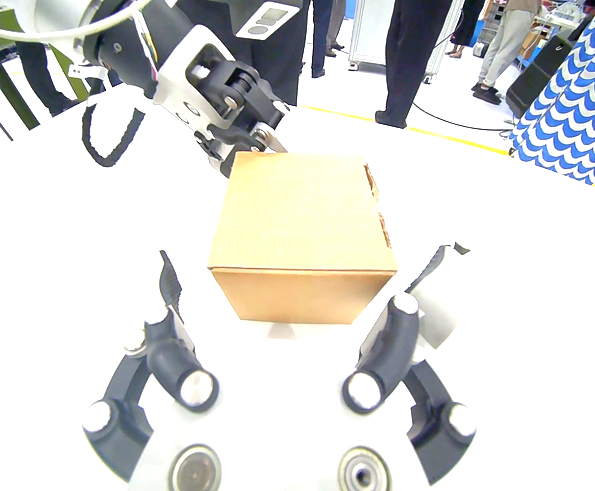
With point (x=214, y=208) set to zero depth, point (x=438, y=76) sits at 87.3 inches.
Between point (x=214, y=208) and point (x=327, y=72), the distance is 106.7 inches.
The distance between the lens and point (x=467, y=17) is 110.2 inches.
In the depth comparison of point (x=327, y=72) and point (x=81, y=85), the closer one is point (x=81, y=85).
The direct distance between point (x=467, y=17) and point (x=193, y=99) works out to 187.0 inches.
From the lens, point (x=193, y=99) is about 5.2 inches away.
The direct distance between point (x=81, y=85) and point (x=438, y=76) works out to 130.8 inches.
